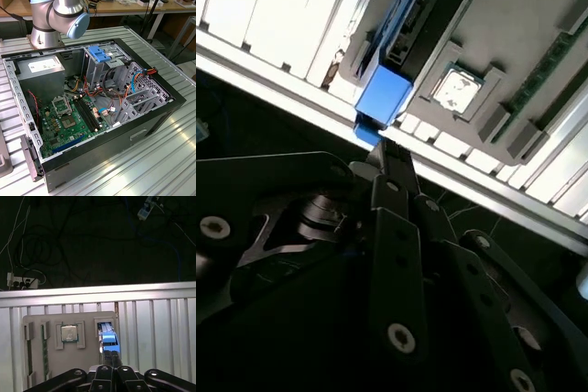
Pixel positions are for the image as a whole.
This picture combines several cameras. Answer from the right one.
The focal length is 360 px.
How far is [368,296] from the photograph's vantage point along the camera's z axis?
0.072 meters

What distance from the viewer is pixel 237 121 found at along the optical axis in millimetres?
1210

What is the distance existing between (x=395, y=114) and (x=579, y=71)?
0.736 feet

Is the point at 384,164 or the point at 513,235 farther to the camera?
the point at 513,235

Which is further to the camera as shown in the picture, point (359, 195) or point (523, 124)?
point (523, 124)

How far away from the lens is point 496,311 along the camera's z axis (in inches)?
3.34

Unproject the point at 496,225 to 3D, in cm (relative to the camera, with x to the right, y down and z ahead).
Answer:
(42.9, 12.2, 153.6)

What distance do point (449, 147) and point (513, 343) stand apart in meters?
0.312

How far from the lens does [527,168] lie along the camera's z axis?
0.395 metres

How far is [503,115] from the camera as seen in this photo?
0.332 metres

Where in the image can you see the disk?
[385, 96]

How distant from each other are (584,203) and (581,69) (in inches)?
6.25

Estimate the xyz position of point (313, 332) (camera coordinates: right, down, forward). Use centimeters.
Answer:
(-1.5, 2.5, 6.6)

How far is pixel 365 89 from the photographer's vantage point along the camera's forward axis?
0.185m

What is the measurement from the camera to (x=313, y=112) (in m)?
0.353

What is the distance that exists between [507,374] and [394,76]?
148 millimetres

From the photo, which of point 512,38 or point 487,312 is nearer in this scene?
point 487,312

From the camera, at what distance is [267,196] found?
0.089 m
